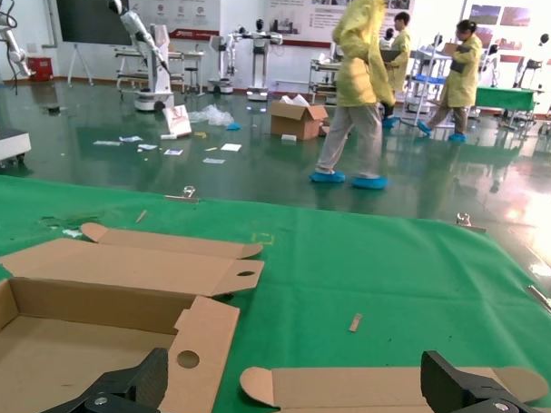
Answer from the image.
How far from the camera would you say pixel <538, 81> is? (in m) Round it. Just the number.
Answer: 4.9
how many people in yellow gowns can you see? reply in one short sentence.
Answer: there are three people in yellow gowns.
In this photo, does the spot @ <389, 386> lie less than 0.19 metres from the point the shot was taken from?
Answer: No
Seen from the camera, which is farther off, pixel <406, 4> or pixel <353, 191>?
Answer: pixel <406, 4>
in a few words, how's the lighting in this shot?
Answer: bright, with a glare on the floor
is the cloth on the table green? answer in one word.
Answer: yes
